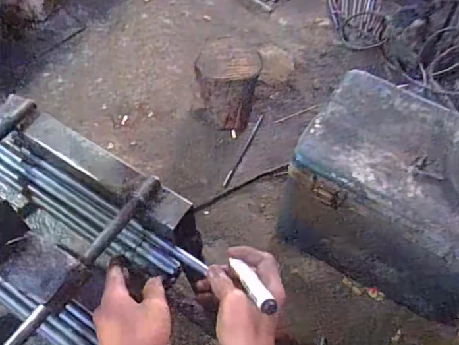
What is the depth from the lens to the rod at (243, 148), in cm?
138.9
